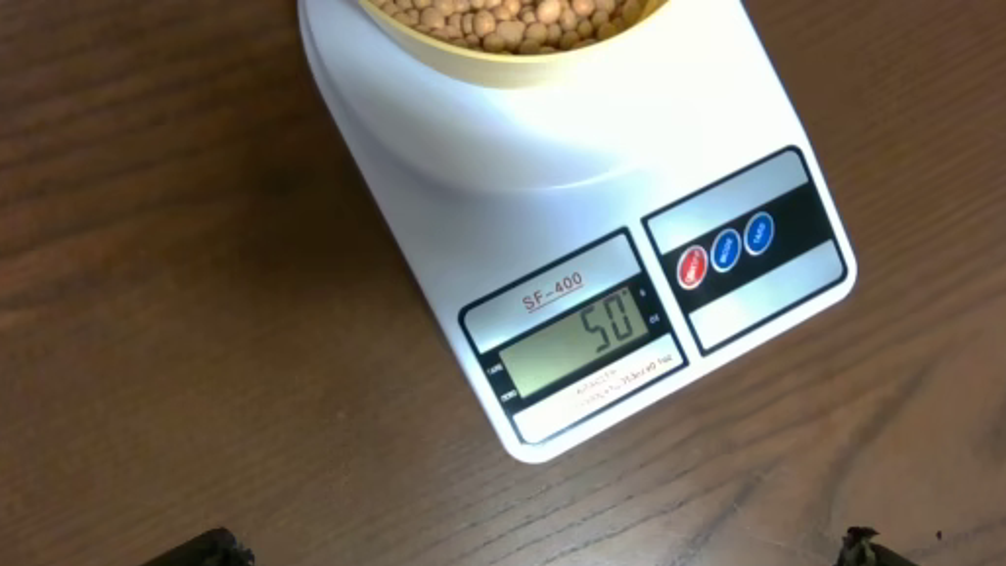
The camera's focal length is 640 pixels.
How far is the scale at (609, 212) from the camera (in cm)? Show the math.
True size ≈ 14.9 cm
Opposite edges: (400, 242), (766, 59)
Size in the image = √((766 - 400)² + (242 - 59)²) = 409 px
Depth = focal length · true size / size in the image = 640 · 14.9 / 409 = 23.3 cm
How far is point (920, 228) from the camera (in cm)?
26.5
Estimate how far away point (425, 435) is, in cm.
23.5
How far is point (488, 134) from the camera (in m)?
0.204
